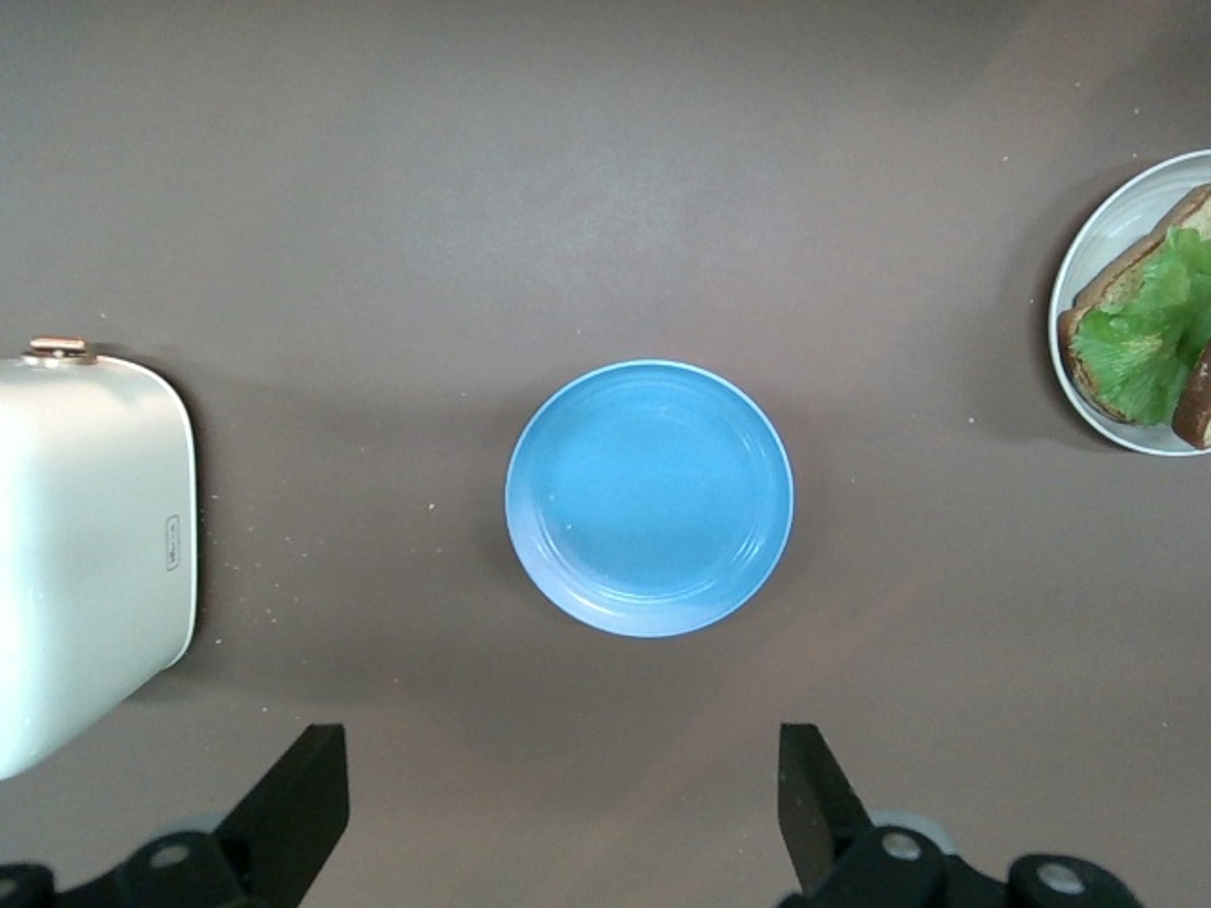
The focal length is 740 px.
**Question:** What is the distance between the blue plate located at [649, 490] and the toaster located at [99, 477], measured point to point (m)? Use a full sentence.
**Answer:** The segment joining the blue plate located at [649, 490] and the toaster located at [99, 477] has a length of 0.337 m.

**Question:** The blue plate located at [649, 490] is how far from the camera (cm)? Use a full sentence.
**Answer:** The estimated depth of the blue plate located at [649, 490] from the camera is 52.2 cm.

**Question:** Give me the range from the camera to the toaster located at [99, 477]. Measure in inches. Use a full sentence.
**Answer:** From the lens, the toaster located at [99, 477] is about 16.3 in away.

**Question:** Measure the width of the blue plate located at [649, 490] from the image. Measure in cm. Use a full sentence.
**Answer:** The real-world width of the blue plate located at [649, 490] is close to 19.8 cm.

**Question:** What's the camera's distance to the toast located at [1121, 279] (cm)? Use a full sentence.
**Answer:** The camera is separated from the toast located at [1121, 279] by 47.3 cm.

